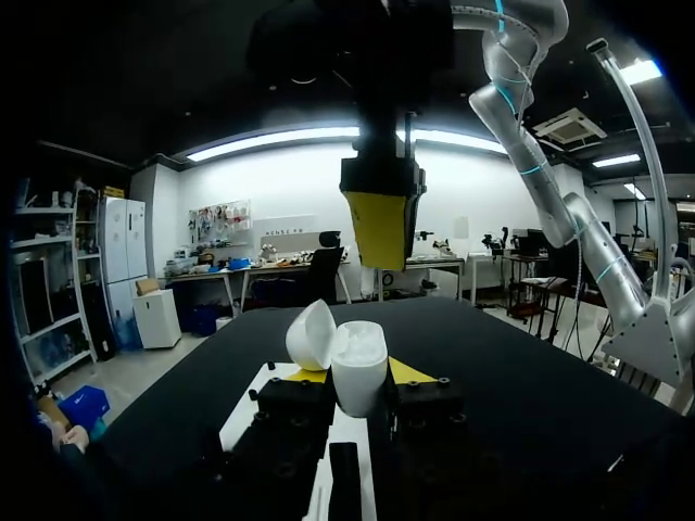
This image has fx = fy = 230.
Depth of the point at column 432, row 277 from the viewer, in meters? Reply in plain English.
The point at column 432, row 277 sits about 3.20 m away.
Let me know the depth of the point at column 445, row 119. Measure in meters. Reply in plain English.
It's about 2.58 m away.
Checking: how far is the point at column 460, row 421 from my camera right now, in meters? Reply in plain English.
0.07 m from the camera.
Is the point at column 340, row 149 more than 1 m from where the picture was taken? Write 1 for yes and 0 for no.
1
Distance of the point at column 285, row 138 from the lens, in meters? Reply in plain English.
Looks like 2.51 m.
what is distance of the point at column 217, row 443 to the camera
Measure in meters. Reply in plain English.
Somewhere near 0.13 m.
